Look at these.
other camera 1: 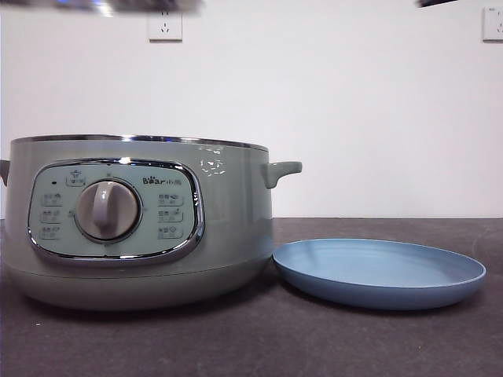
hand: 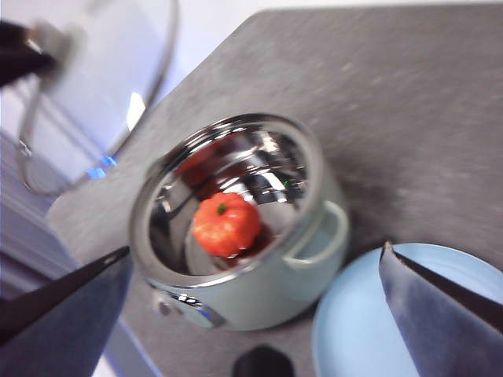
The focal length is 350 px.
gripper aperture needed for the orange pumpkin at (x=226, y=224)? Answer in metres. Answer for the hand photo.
0.080 meters.
